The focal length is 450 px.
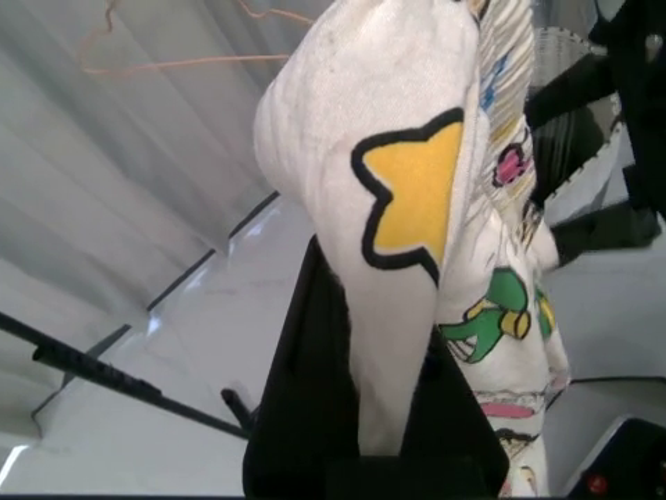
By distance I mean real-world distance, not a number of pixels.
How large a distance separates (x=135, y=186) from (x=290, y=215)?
0.548 metres

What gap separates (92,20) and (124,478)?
1295 millimetres

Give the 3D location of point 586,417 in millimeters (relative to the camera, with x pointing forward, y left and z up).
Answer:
(814, -447, -296)

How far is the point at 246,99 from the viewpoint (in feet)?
4.805

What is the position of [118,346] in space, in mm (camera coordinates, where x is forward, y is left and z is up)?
(1595, 786, -354)

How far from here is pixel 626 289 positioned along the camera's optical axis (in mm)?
1154

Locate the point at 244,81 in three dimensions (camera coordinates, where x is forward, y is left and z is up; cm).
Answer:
(140.8, 28.1, 53.5)

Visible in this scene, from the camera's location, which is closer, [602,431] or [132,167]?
[602,431]

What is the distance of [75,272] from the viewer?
4.563 ft

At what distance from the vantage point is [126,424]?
1419mm

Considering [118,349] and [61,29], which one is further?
[118,349]

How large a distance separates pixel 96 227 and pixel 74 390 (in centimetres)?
63.2

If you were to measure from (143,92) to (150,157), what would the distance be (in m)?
0.200

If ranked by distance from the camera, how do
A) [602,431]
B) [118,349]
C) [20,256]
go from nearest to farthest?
[602,431]
[20,256]
[118,349]

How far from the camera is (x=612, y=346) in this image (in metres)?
1.097

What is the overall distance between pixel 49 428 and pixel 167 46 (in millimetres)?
1341

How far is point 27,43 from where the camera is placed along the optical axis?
1017 mm

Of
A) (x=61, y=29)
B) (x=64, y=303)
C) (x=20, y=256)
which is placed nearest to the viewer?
(x=61, y=29)

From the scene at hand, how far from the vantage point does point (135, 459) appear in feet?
4.411

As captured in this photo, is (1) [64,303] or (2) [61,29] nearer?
(2) [61,29]

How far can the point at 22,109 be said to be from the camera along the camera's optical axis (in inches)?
42.51

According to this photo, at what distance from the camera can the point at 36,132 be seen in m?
1.130

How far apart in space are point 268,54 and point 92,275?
91.2cm
